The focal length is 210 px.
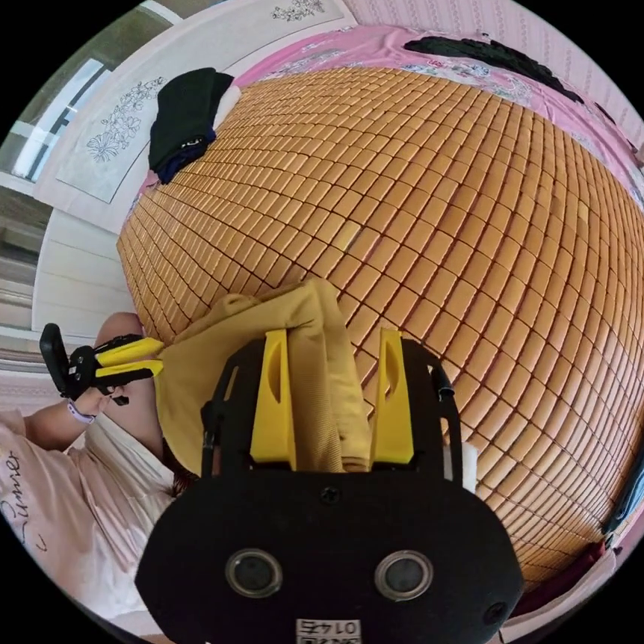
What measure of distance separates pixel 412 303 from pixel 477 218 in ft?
0.45

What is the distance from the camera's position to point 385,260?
0.715 ft

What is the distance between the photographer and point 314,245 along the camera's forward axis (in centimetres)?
24.9

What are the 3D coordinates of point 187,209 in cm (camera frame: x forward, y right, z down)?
(37.6, -30.1, -25.2)

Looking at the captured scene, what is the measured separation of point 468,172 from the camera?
0.636 ft

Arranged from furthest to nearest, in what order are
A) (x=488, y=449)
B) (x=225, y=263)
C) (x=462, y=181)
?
(x=225, y=263), (x=462, y=181), (x=488, y=449)

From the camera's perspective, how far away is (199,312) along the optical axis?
0.30m

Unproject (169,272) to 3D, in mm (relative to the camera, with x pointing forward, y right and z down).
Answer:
(363, -315, -104)

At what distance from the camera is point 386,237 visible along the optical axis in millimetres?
222

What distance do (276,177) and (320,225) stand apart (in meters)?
0.14

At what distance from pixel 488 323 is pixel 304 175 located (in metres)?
0.32

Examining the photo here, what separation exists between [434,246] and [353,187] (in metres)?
0.13

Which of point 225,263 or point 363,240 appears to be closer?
point 363,240

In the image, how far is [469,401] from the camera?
6.51 inches

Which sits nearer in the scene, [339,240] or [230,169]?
[339,240]

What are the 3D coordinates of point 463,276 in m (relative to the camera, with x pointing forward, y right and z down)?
(0.187, 0.148, -0.050)

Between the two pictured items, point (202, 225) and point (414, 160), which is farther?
point (202, 225)

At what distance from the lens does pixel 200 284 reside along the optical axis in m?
0.31

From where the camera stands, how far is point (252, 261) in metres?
0.28

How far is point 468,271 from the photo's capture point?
0.18 meters

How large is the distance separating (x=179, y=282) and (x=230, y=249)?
5.40 inches

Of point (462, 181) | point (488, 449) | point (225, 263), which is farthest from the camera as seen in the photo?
point (225, 263)

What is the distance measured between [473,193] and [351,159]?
0.18m
